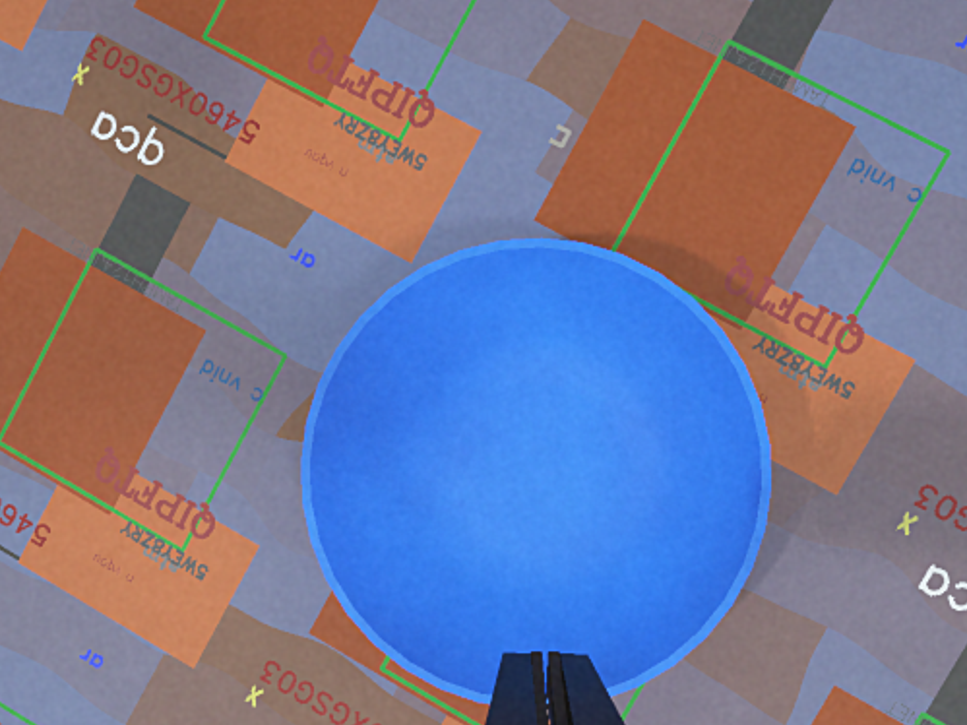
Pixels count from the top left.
Prompt: Which way is the point at x=155, y=504 from the gripper, left or right? Tell me briefly.
Response: Hmm, left.

Prompt: What advance is still needed to bring the fingertips level with the bowl at x=535, y=466? Tell me briefly.
Response: I'd say 15.3 cm.

Prompt: how far forward must the claw go to be level with the point at x=155, y=504
Tell me briefly.
Response: Looks like 16.7 cm.

